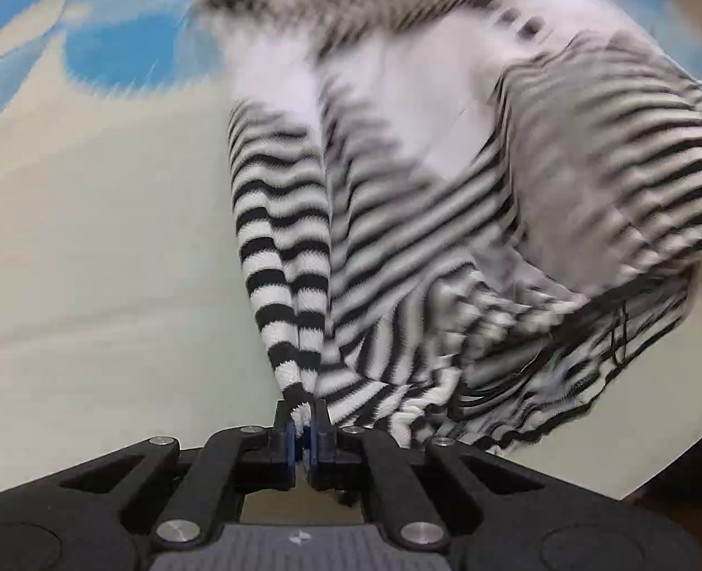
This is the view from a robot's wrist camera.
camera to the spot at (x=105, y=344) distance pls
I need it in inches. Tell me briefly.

Roughly 8.9 inches from the viewpoint.

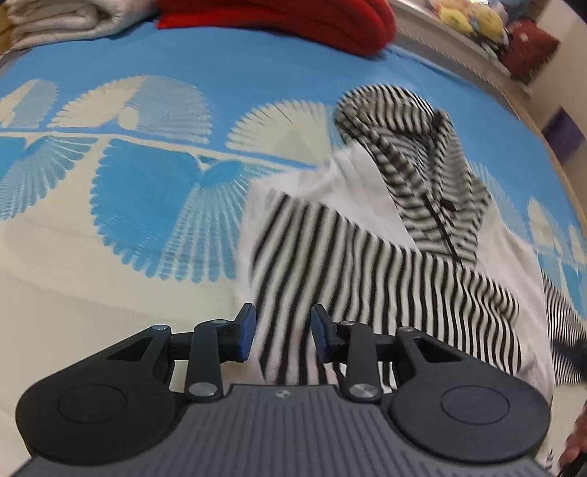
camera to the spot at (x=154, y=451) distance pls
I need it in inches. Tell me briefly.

Roughly 1.5 inches from the viewpoint.

